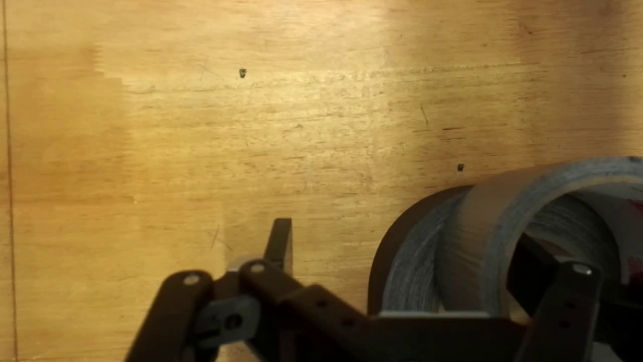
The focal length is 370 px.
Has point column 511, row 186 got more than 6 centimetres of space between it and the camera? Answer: yep
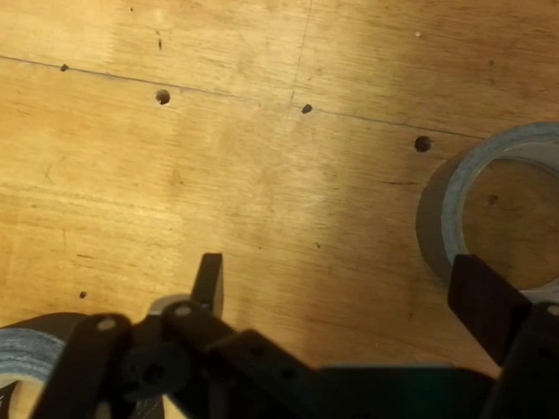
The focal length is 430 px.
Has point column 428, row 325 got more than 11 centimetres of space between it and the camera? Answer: yep
